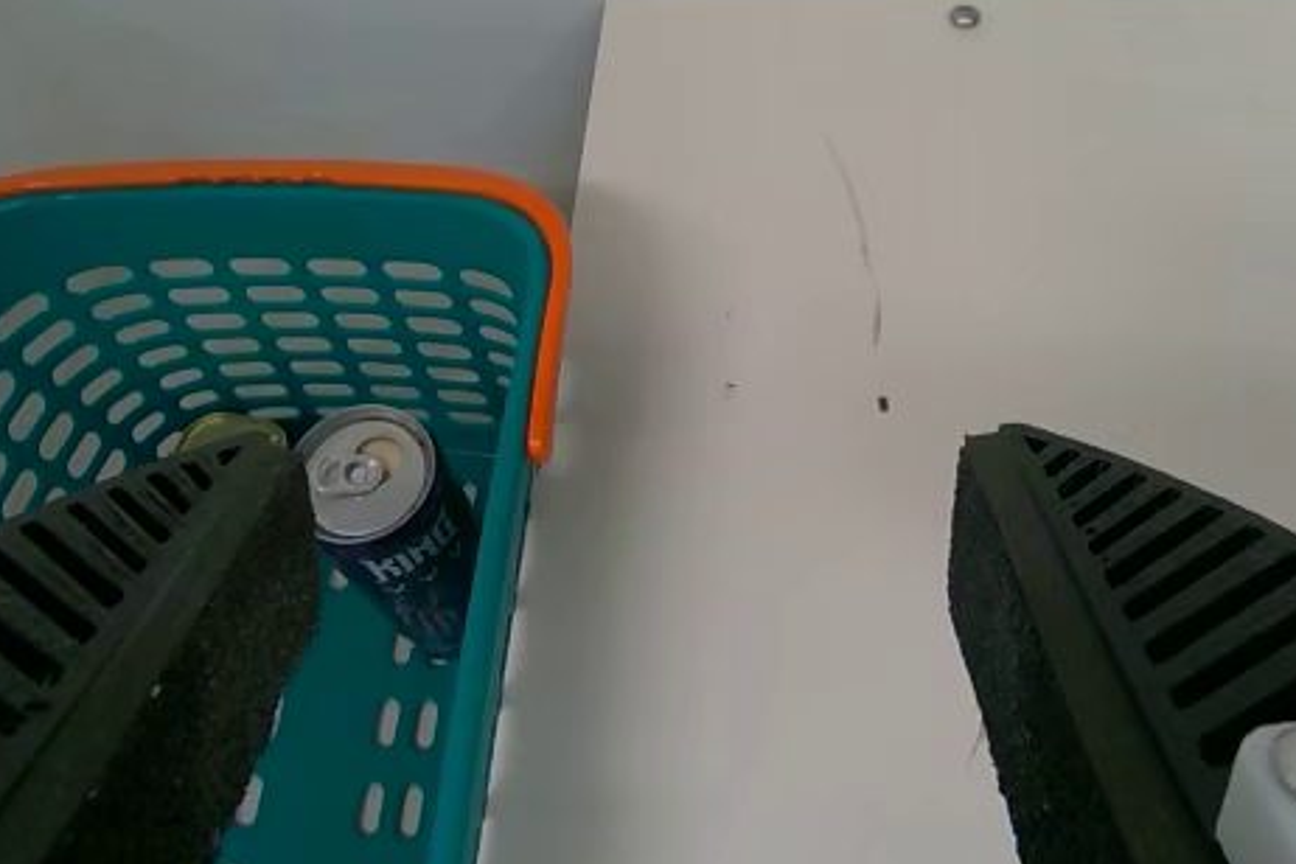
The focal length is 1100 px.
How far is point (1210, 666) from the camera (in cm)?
8.2
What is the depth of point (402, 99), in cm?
59.4
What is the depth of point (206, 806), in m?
0.092
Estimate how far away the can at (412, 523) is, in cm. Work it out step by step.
Real span ≈ 5.1 cm
Edge pixels: (340, 565), (464, 494)
Span in pixels = √((464 − 340)² + (565 − 494)²) = 143 px
Depth = focal length × real span ÷ span in pixels = 1100 × 5.1 ÷ 143 = 39.2 cm
